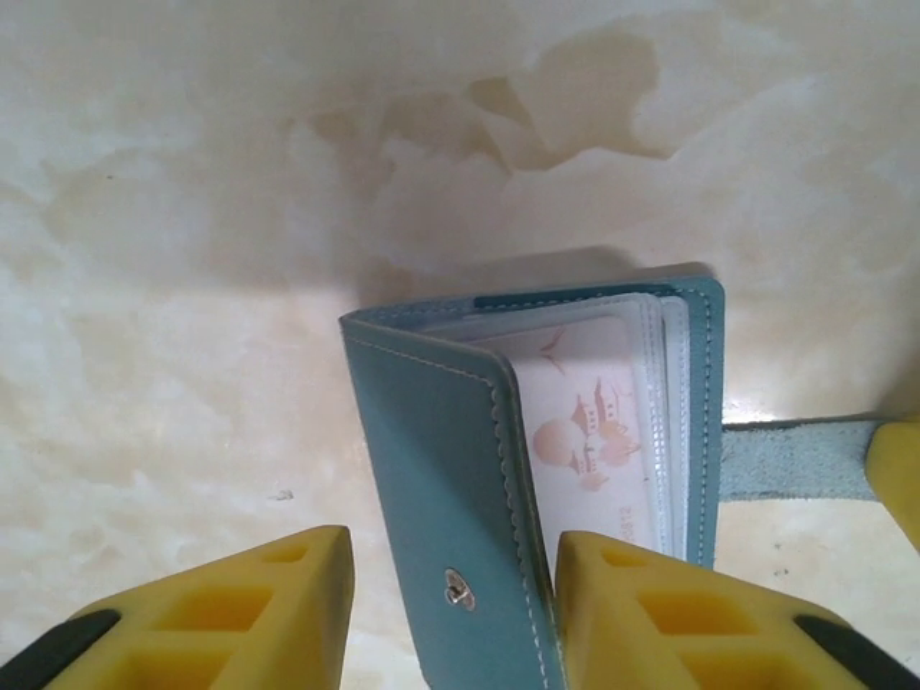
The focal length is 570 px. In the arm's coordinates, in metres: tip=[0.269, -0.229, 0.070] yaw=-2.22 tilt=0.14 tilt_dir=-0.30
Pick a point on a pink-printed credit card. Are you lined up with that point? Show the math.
Pink-printed credit card: at (581, 419)
Going straight down, the gripper lands at: (457, 529)
Gap right in the picture ≈ 0.027 m
Gap up in the picture ≈ 0.007 m
Picture right, in the arm's axes = (cos(yaw), sin(yaw)) = (cos(-2.22), sin(-2.22)) = (-0.605, -0.797)
Picture up, in the arm's axes = (-sin(yaw), cos(yaw)) = (0.797, -0.605)
Move = gap right × picture right + gap up × picture up = 0.027 × (-0.605, -0.797) + 0.007 × (0.797, -0.605) = (-0.011, -0.026) m
Goal = tip + move = (0.269, -0.229) + (-0.011, -0.026) = (0.258, -0.255) m
Distance to move = √((-0.011)² + (-0.026)²) = 0.028 m
Lined up (within 0.02 m)? 0.028 ≥ 0.02, so no
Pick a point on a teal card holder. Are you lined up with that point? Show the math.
Teal card holder: at (430, 444)
Going straight down, the gripper lands at: (457, 529)
Gap right in the picture ≈ -0.005 m
Gap up in the picture ≈ 0.011 m
Picture right, in the arm's axes = (cos(yaw), sin(yaw)) = (cos(-2.22), sin(-2.22)) = (-0.605, -0.797)
Picture up, in the arm's axes = (-sin(yaw), cos(yaw)) = (0.797, -0.605)
Move = gap right × picture right + gap up × picture up = -0.005 × (-0.605, -0.797) + 0.011 × (0.797, -0.605) = (0.012, -0.003) m
Goal = tip + move = (0.269, -0.229) + (0.012, -0.003) = (0.281, -0.232) m
Distance to move = √(0.012² + (-0.003)²) = 0.012 m
Lined up (within 0.02 m)? 0.012 < 0.02, so yes
